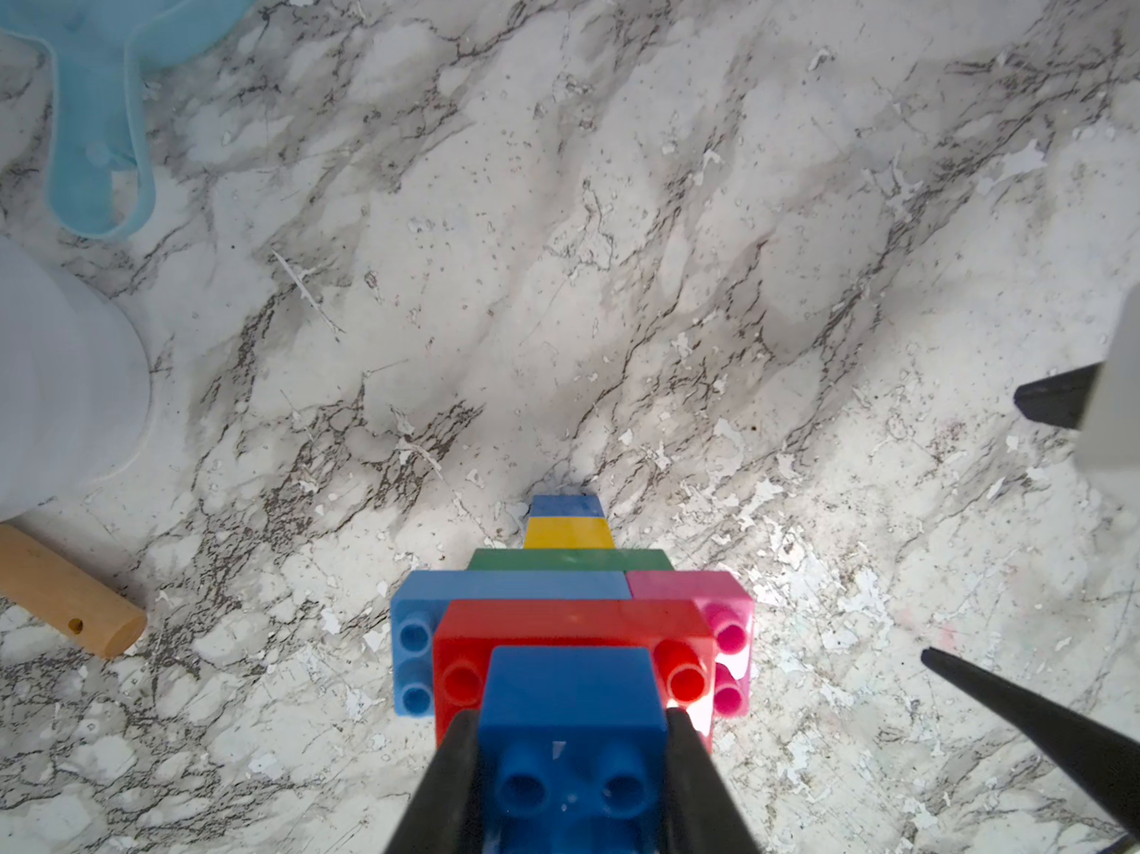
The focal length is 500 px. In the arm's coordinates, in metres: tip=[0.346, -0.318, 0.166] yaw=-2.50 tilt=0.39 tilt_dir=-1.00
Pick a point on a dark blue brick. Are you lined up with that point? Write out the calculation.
Dark blue brick: pixel (572, 773)
Where the gripper would land: (559, 732)
Offset right in the image ≈ 0.001 m
Offset up in the image ≈ 0.008 m (measured in the arm's xy plane; from this camera angle, the point appears below the landing spot)
Image right, in the arm's axes = (cos(yaw), sin(yaw)) = (cos(-2.50), sin(-2.50)) = (-0.801, -0.598)
Image up, in the arm's axes = (-sin(yaw), cos(yaw)) = (0.598, -0.801)
Move = offset right × image right + offset up × image up = 0.001 × (-0.801, -0.598) + 0.008 × (0.598, -0.801) = (0.004, -0.007) m
Goal = tip + move = (0.346, -0.318) + (0.004, -0.007) = (0.350, -0.325) m
Length of the move = √(0.004² + (-0.007)²) = 0.008 m
Lined up (within 0.02 m)? 0.008 < 0.02, so yes
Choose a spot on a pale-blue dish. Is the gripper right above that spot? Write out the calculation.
Pale-blue dish: pixel (97, 116)
Where the gripper would land: (559, 732)
Offset right in the image ≈ -0.178 m
Offset up in the image ≈ 0.166 m
Image right, in the arm's axes = (cos(yaw), sin(yaw)) = (cos(-2.50), sin(-2.50)) = (-0.801, -0.598)
Image up, in the arm's axes = (-sin(yaw), cos(yaw)) = (0.598, -0.801)
Move = offset right × image right + offset up × image up = -0.178 × (-0.801, -0.598) + 0.166 × (0.598, -0.801) = (0.242, -0.027) m
Goal = tip + move = (0.346, -0.318) + (0.242, -0.027) = (0.588, -0.345) m
Length of the move = √(0.242² + (-0.027)²) = 0.244 m
Lined up (within 0.02 m)? 0.244 ≥ 0.02, so no
